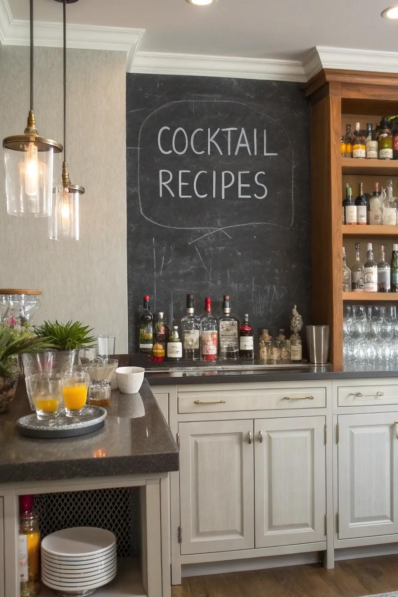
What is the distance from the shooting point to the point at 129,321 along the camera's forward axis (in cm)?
327

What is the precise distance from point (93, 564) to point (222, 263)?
2.30 metres

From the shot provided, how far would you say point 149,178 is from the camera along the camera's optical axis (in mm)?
3328

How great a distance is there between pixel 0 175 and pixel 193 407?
155cm

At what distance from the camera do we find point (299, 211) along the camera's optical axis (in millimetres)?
3475

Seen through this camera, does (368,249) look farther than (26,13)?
Yes

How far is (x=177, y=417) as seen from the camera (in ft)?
8.65

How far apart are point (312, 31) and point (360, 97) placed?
0.49 metres

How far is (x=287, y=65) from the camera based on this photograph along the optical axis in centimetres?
338

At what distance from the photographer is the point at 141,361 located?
100 inches

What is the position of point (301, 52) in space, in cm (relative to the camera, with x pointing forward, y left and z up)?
(321, -58, 140)

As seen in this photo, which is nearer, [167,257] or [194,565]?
[194,565]

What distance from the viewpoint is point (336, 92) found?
3189mm

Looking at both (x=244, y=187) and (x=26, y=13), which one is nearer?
(x=26, y=13)

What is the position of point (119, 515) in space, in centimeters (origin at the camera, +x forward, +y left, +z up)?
(161, 23, -63)

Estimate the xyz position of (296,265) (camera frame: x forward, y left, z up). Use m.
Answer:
(3.46, -0.61, 0.20)

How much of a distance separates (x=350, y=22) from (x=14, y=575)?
2829 millimetres

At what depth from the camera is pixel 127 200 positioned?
331 cm

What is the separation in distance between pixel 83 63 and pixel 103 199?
72cm

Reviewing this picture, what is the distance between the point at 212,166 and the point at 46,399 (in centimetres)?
223

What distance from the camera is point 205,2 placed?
2659 millimetres
